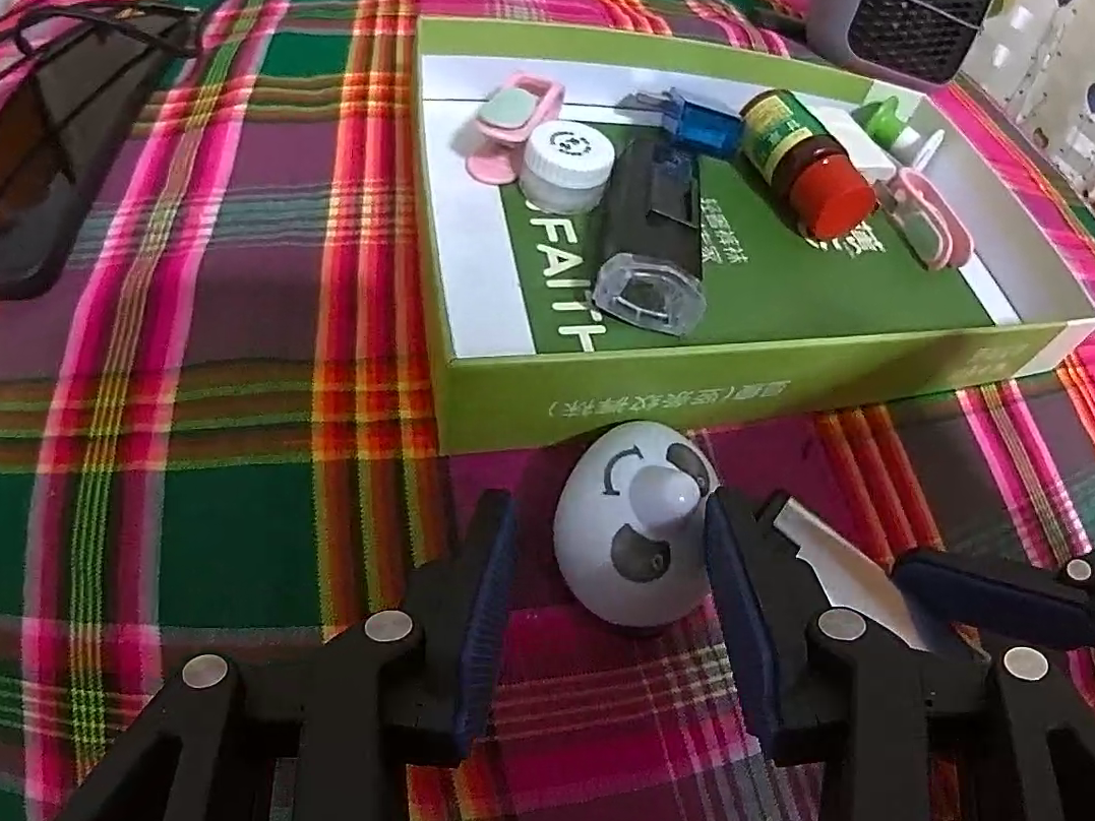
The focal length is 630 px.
Prompt: In the camera's image, would moving the red-capped bottle at 802,152 straight to the left head it toward the white jar?
Response: yes

Prompt: In a depth image where larger numbers mean farther from the camera, which would have the smaller value, the red-capped bottle at 802,152 or the white egg-shaped gadget?
Response: the white egg-shaped gadget

Prompt: Would pulling the white jar toward the red-capped bottle at 802,152 mean dragging it to the left in the image?
Response: no

